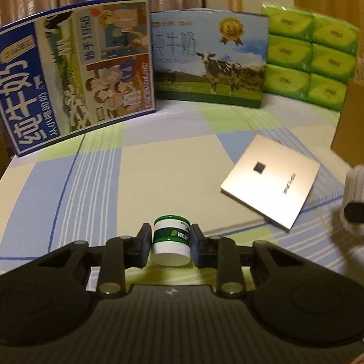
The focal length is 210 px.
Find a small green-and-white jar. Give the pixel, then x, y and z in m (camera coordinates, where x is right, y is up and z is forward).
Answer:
(171, 240), at (-0.007, -0.038, 0.132)

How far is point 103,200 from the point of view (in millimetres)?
216

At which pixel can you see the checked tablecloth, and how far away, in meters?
(98, 179), 0.243 meters

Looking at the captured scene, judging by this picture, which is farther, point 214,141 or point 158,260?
point 214,141

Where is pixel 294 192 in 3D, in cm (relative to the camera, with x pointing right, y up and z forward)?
(11.6, -1.1, 19.2)

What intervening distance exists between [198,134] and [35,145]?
0.275m

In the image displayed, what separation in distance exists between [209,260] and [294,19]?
536 mm

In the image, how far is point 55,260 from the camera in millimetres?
74

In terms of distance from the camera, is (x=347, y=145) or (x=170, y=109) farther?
(x=170, y=109)

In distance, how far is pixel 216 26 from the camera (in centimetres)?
30.3

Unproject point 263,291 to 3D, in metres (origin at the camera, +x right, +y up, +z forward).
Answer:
(0.027, -0.035, 0.057)

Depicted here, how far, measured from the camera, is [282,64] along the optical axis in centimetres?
41.4

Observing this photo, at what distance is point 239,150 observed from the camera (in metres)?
0.286

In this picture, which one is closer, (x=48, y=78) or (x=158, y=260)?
(x=158, y=260)

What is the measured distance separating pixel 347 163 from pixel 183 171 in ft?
0.887

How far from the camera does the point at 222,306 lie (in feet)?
0.174

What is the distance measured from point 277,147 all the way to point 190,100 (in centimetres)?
25.9

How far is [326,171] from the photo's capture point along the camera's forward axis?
249 millimetres

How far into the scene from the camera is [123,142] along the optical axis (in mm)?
303
